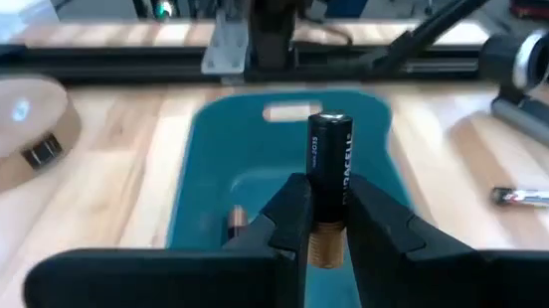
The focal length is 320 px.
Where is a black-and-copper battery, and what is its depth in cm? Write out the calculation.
Pixel: (329, 147)
Edges: (323, 267), (331, 113)
Size in pixels = √((331 - 323)² + (267 - 113)²) = 154 px
Actual size ≈ 4.7 cm
Depth = focal length · actual size / size in pixels = 320 · 4.7 / 154 = 9.8 cm
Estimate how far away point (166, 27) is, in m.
0.535
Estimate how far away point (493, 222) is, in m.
0.269
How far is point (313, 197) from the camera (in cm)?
9.3
